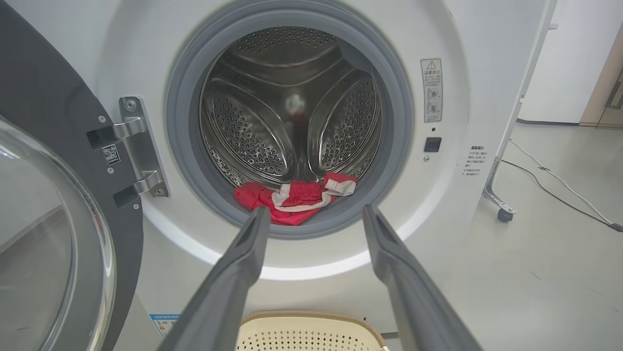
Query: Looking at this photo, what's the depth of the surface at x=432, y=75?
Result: The surface at x=432, y=75 sits about 11.2 inches away.
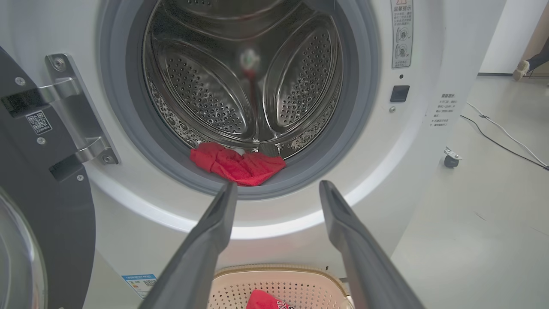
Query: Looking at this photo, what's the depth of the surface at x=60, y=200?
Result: The surface at x=60, y=200 sits about 8.5 inches away.
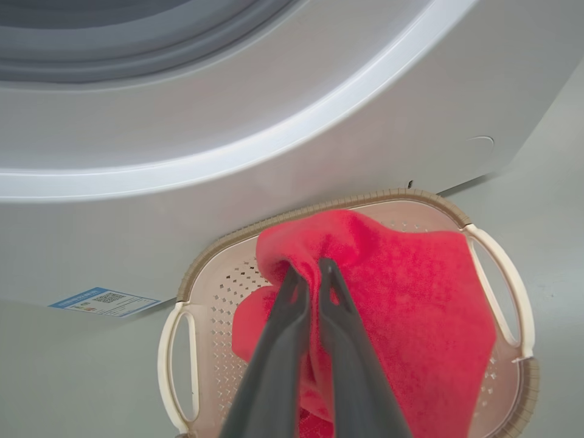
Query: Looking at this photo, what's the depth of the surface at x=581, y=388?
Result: The surface at x=581, y=388 sits about 13.2 inches away.
